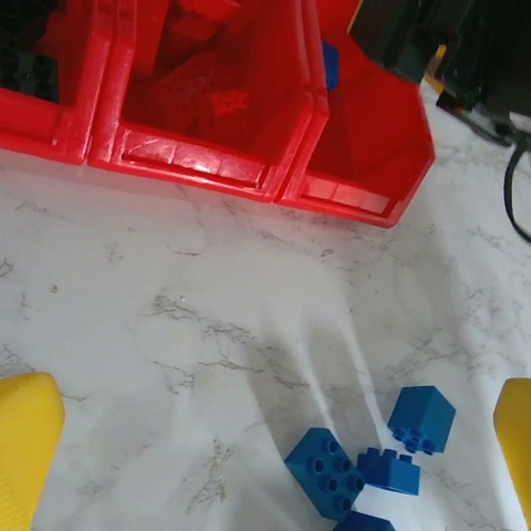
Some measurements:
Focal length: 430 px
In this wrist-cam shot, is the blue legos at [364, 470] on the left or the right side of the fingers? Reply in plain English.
Should be right.
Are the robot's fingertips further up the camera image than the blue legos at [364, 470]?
Yes.
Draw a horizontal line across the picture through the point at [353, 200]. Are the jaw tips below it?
Yes.
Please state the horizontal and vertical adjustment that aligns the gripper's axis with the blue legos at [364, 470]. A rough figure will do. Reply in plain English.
It's 61 millimeters to the right and 204 millimeters down in the gripper's frame.
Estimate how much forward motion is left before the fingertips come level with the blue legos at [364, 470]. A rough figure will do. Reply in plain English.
Approx. 125 millimeters.
